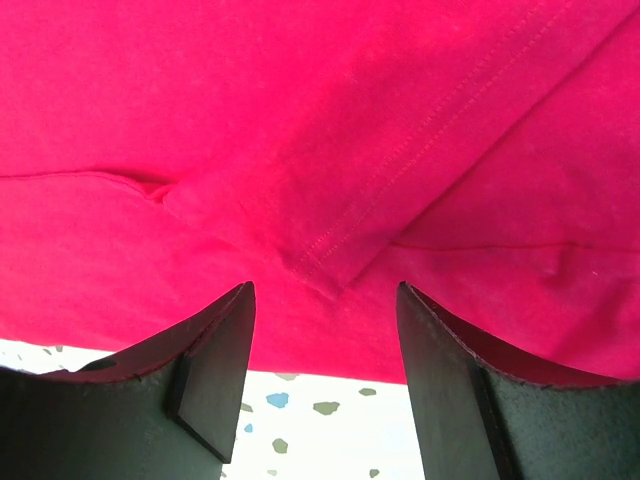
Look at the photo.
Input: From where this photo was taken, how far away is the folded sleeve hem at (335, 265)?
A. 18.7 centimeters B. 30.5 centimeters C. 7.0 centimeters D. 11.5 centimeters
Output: A.
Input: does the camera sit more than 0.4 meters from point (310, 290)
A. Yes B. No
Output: B.
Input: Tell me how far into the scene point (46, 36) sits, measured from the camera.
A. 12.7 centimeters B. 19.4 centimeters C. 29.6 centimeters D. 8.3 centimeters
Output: B.
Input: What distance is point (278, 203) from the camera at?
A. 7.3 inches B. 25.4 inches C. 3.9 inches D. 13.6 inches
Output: A.
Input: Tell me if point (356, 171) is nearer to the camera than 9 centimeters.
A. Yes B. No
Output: B.
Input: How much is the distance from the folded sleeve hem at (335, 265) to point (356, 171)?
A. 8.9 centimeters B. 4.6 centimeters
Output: B.
